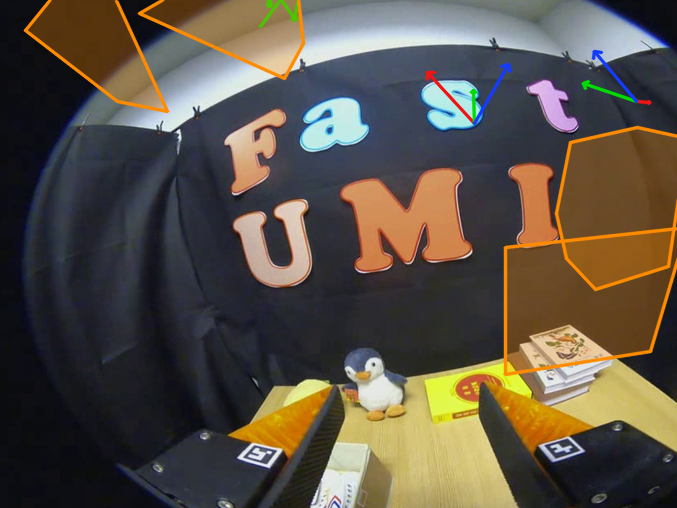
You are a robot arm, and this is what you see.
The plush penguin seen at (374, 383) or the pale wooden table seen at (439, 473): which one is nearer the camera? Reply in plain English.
It looks like the pale wooden table is nearer.
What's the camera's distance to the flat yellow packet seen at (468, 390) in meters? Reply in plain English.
The flat yellow packet seen at (468, 390) sits about 0.532 m away.
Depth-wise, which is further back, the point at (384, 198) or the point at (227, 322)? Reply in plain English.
The point at (227, 322) is the more distant one.
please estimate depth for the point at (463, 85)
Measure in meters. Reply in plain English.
It's about 0.663 m away.
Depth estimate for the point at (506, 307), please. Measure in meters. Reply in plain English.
Close to 0.703 m.
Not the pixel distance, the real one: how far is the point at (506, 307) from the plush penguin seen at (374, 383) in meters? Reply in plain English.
0.498 m or so.
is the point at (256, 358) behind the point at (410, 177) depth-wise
Yes
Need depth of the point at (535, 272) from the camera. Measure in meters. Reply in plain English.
Close to 0.667 m.
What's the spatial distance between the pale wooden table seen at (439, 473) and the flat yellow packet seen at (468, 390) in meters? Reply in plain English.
About 0.277 m.
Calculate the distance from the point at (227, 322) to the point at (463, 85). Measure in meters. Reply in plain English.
About 1.339 m, straight-line.
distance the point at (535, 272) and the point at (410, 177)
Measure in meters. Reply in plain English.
It's about 0.522 m.
